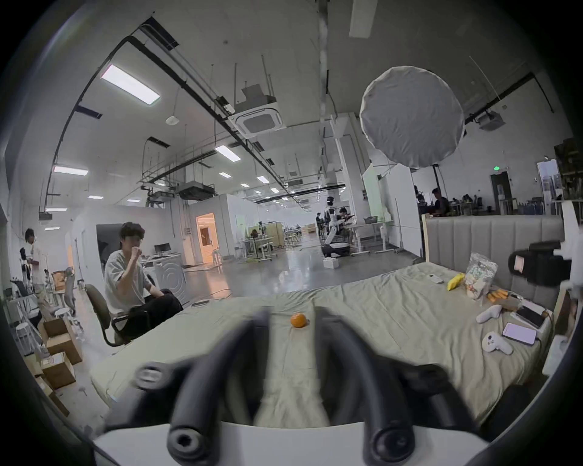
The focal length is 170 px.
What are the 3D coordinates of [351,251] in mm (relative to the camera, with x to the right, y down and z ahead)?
(1547, 466, 4310)

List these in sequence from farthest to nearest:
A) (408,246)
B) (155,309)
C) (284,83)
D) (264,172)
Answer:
(264,172) > (284,83) > (408,246) > (155,309)

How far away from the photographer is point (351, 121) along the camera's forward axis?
5.42 meters

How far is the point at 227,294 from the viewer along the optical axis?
114.27 inches

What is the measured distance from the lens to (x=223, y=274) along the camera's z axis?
4594mm

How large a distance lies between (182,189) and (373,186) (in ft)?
21.97

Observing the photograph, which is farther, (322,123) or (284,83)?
(322,123)

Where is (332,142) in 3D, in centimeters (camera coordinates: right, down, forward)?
(171.5, -390.1, 662.2)

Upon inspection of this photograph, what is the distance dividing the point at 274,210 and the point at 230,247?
2.48m

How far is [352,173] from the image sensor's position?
18.827 feet

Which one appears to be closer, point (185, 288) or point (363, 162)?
point (185, 288)

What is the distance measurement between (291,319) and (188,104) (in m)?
6.00

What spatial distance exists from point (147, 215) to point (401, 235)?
8.61 m

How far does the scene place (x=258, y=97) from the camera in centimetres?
269.0

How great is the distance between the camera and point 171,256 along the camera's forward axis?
2.31m

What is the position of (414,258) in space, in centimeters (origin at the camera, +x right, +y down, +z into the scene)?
(228.0, 45.4, 269.5)

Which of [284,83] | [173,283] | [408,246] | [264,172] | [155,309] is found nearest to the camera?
[155,309]

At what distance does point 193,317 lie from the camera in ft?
3.13

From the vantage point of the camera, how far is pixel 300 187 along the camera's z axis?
7.56 meters

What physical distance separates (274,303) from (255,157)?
550.6 centimetres

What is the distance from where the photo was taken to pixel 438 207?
3.15 metres

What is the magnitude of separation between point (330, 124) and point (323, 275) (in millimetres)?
5949

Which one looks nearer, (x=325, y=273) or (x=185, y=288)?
(x=185, y=288)
